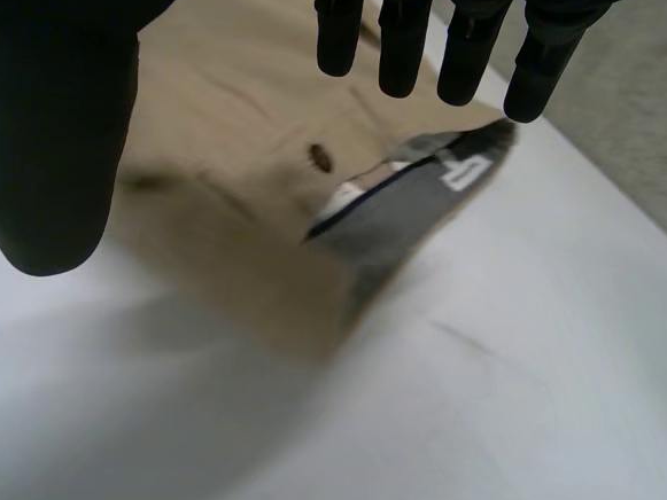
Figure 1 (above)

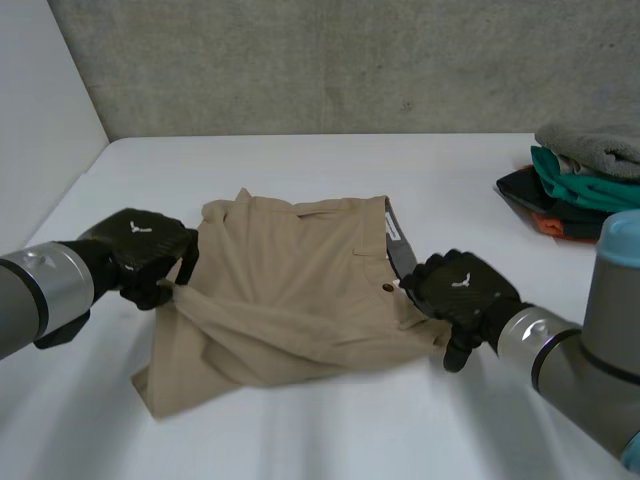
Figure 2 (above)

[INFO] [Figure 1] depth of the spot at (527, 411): 23.2cm
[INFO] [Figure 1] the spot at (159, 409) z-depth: 14.8cm
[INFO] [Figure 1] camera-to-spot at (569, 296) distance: 33.3cm
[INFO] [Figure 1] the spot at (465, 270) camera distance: 28.6cm
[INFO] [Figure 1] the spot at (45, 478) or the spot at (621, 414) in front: the spot at (45, 478)
